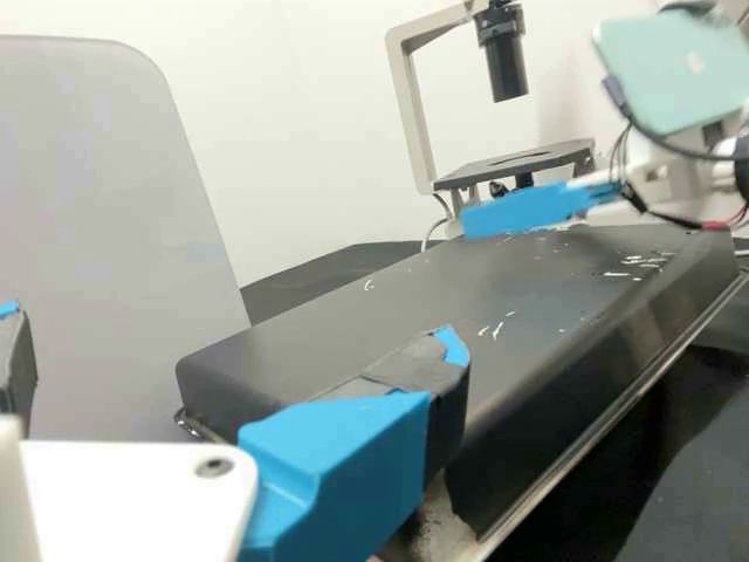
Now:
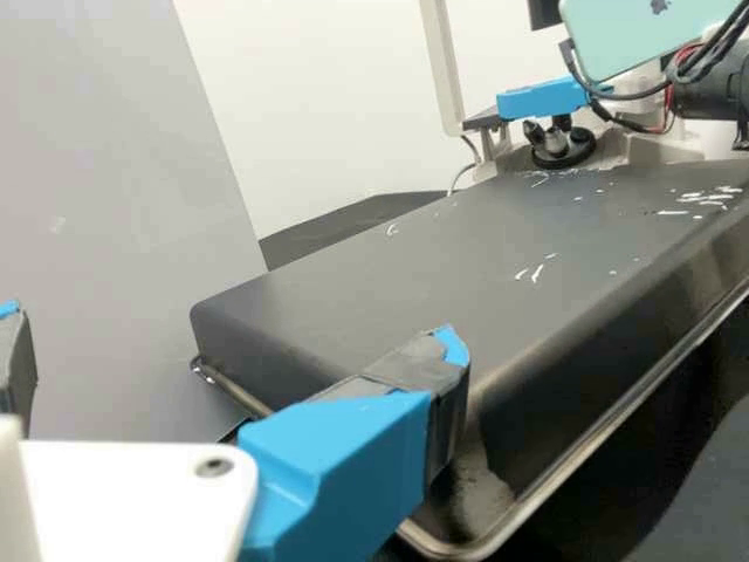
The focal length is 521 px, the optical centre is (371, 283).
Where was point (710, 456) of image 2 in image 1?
[659, 498]
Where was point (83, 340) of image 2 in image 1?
[70, 396]
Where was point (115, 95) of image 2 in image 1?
[110, 165]
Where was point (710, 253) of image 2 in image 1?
[649, 311]
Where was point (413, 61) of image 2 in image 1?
[389, 121]
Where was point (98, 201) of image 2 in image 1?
[90, 263]
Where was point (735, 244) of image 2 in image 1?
[671, 303]
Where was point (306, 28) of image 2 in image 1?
[287, 90]
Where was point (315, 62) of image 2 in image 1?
[295, 121]
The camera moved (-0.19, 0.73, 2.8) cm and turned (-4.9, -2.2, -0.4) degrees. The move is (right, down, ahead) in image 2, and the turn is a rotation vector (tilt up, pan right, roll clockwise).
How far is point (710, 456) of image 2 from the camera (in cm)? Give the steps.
In image 1: (659, 498)
Lens distortion: small
Corrected for the turn = (659, 498) rotated by (4.9, 2.2, 0.4) degrees = (675, 454)
Disparity in x = 675 − 710 = -35 px
Pixels from centre = 675 − 371 = 304 px
Depth = (focal length × move right − pixels from centre × move ahead) ÷ disparity = (521 × (-0.19) − 304 × 2.8) ÷ (-35) = (-98.99 − 851.2) ÷ (-35) = -950.19 ÷ (-35) = 27.1 cm
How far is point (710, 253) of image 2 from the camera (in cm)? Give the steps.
In image 1: (649, 311)
Lens distortion: small
Corrected for the turn = (649, 311) rotated by (4.9, 2.2, 0.4) degrees = (675, 269)
Disparity in x = 675 − 710 = -35 px
Pixels from centre = 675 − 371 = 304 px
Depth = (focal length × move right − pixels from centre × move ahead) ÷ disparity = (521 × (-0.19) − 304 × 2.8) ÷ (-35) = (-98.99 − 851.2) ÷ (-35) = -950.19 ÷ (-35) = 27.1 cm
